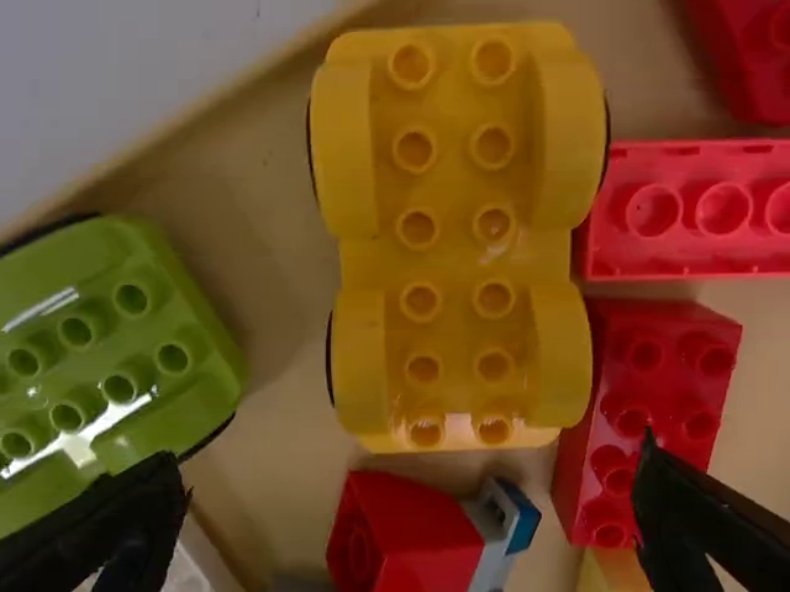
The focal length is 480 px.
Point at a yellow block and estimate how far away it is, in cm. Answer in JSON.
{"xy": [459, 136], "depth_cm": 10.0}
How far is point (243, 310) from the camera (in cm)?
13.3
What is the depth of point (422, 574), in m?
0.122
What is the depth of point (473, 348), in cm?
11.1
